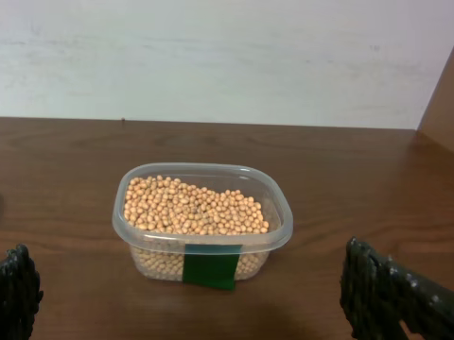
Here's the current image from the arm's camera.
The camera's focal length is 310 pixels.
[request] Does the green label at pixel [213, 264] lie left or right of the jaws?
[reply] Right!
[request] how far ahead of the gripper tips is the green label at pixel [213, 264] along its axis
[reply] Approx. 0.134 meters.
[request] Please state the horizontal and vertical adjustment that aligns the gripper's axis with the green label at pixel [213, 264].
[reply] Right 0.026 meters / down 0.114 meters.
